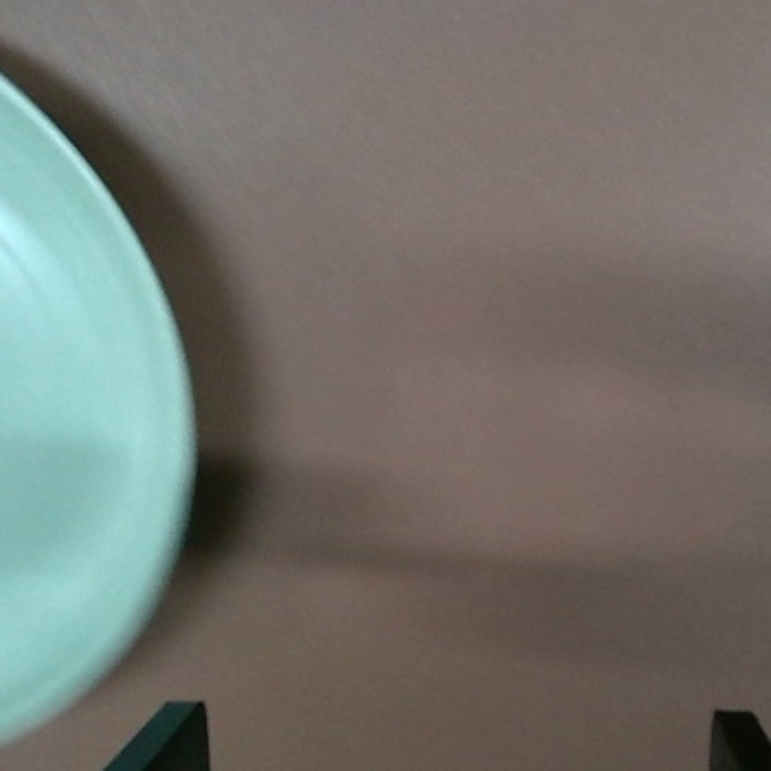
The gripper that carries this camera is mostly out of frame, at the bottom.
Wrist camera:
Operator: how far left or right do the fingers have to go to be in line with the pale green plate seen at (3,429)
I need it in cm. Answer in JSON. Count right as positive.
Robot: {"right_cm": -12.7}
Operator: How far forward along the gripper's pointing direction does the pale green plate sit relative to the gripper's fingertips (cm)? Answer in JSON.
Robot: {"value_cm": 6.8}
